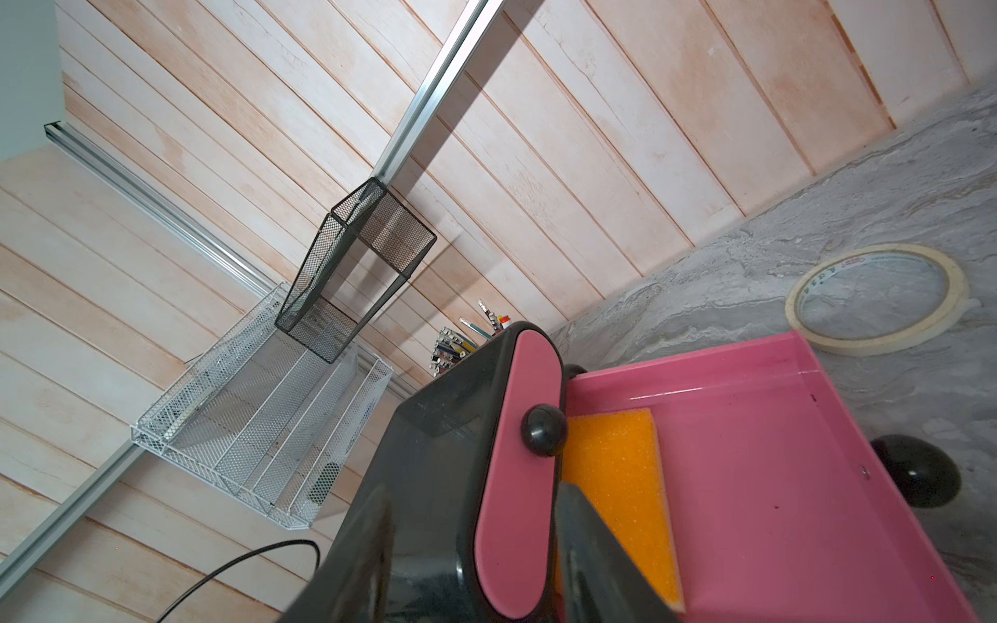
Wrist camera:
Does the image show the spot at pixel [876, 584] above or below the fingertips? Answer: Below.
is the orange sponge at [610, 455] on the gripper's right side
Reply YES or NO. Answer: YES.
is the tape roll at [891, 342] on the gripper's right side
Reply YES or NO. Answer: YES.
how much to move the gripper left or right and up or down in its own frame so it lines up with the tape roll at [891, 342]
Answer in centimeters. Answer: Right by 27.7 cm and down by 3.7 cm.
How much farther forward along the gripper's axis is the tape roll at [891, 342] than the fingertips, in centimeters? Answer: 13.9 cm.
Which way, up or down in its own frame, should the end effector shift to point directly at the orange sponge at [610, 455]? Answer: Down.
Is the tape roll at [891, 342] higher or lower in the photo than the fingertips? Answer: Higher.
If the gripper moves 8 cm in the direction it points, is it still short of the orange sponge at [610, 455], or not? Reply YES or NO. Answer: YES.
